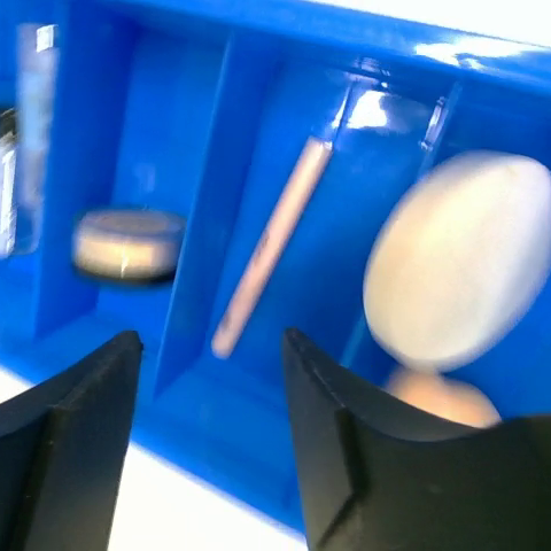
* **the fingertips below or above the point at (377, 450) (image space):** above
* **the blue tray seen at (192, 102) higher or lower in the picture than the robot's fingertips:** higher
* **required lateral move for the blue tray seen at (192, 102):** left
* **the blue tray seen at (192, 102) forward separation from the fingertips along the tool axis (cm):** 14.8
